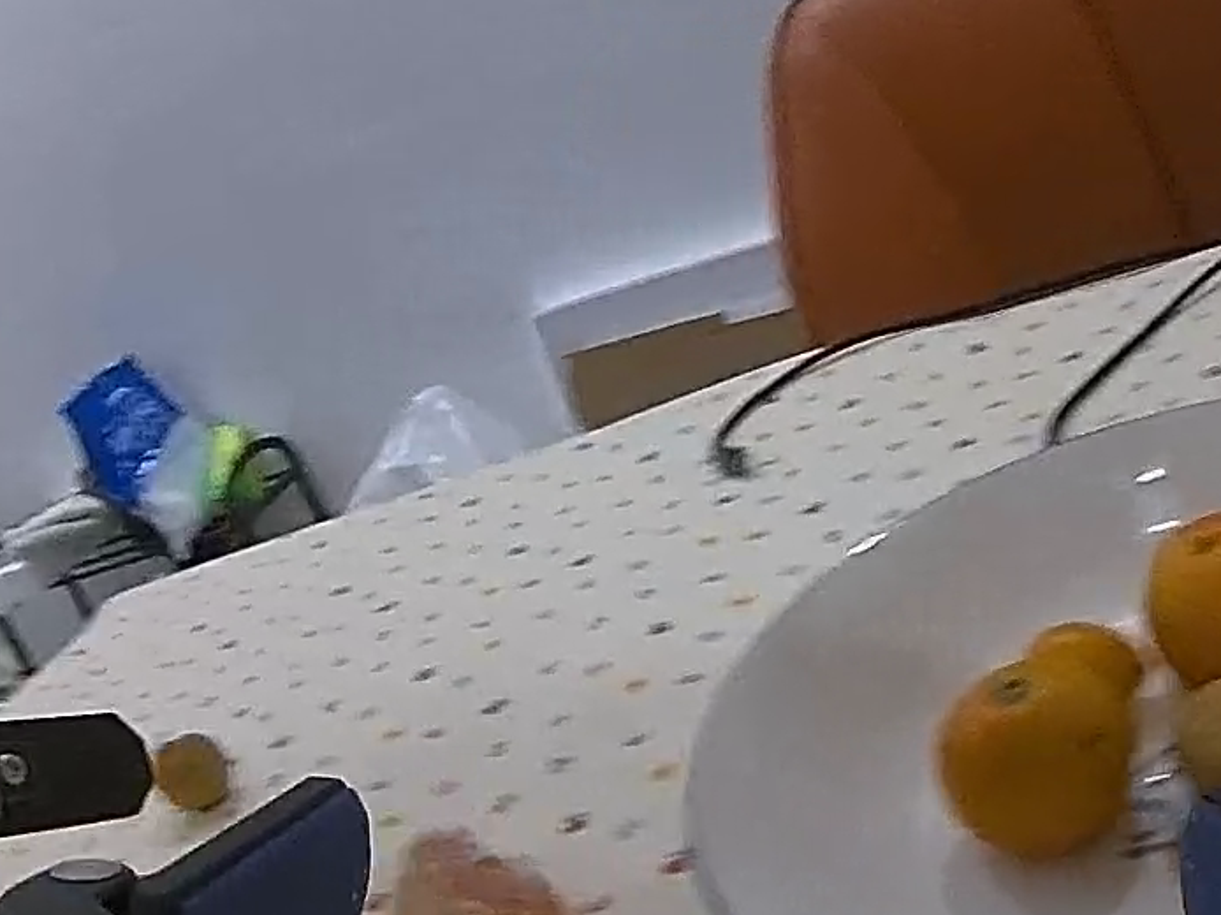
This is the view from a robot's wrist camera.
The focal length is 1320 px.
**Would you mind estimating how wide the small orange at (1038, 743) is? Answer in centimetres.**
Around 3.7 cm.

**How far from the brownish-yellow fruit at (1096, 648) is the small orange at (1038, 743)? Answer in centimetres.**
Around 3.7 cm.

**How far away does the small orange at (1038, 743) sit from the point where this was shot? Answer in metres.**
Around 0.236 m.

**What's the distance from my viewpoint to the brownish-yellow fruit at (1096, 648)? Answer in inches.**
Around 10.4 in.

